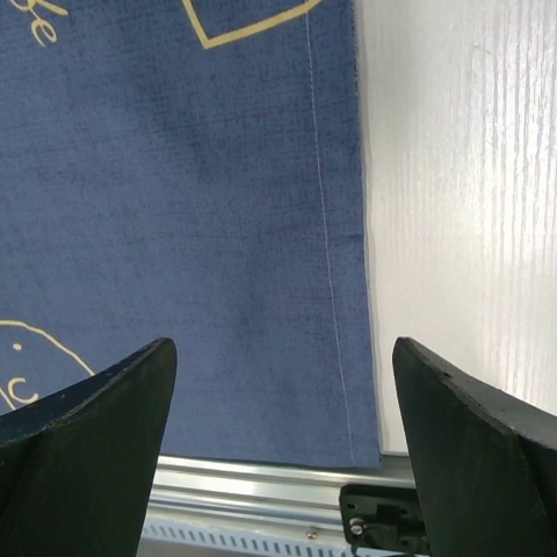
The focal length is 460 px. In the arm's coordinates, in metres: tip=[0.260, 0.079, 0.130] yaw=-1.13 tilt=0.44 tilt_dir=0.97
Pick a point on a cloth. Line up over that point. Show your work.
Cloth: pixel (144, 165)
Going straight down, the gripper lands at: (335, 221)
Gap right in the image ~ -0.110 m
Gap up in the image ~ 0.024 m
Image right, in the arm's axes = (cos(yaw), sin(yaw)) = (cos(-1.13), sin(-1.13)) = (0.427, -0.904)
Image up, in the arm's axes = (-sin(yaw), cos(yaw)) = (0.904, 0.427)
Move = gap right * image right + gap up * image up = -0.110 * (0.427, -0.904) + 0.024 * (0.904, 0.427) = (-0.025, 0.110) m
Goal = tip + move = (0.260, 0.079) + (-0.025, 0.110) = (0.235, 0.189) m
Distance to move = sqrt((-0.025)**2 + 0.110**2) = 0.113 m
Lined up before moving (within 0.02 m)? 0.113 >= 0.02, so no
